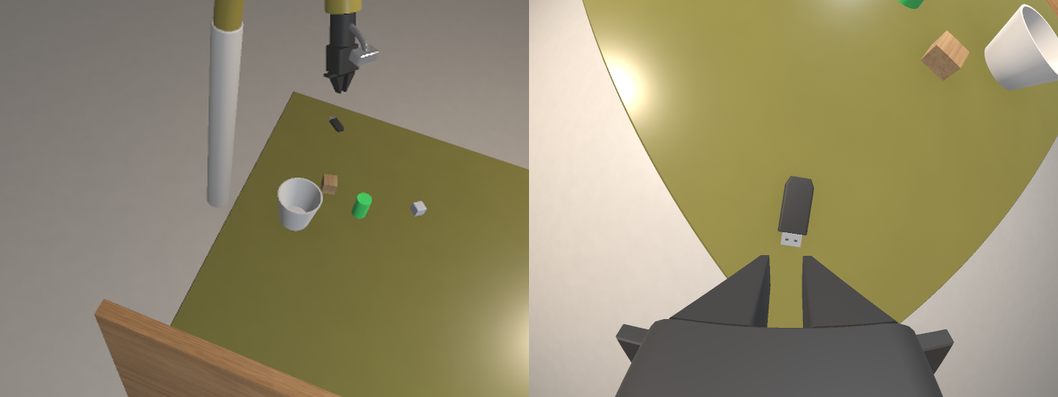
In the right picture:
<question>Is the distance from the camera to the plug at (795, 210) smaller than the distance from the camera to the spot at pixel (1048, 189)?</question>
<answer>Yes</answer>
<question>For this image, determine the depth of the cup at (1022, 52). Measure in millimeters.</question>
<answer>152 millimeters</answer>
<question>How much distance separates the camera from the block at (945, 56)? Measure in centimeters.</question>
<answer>17.5 centimeters</answer>
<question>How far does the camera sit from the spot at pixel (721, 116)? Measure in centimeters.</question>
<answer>18.3 centimeters</answer>
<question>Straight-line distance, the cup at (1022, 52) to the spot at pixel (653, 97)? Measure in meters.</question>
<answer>0.338 meters</answer>
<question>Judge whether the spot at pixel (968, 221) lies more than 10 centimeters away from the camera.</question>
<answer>Yes</answer>
